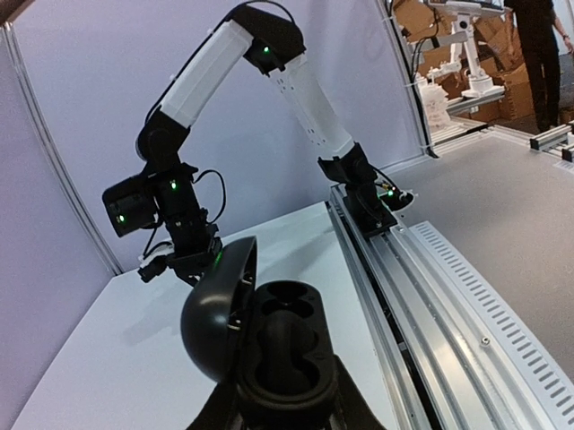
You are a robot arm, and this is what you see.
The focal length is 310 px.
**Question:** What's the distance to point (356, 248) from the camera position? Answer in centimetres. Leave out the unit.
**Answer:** 53.5

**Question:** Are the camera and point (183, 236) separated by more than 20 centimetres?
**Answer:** yes

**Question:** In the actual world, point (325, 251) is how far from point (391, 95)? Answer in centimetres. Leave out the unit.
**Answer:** 46.5

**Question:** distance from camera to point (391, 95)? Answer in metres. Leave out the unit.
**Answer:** 0.733

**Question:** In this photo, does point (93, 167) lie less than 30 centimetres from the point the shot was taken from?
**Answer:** no

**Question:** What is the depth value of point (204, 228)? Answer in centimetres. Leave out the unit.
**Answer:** 43.2

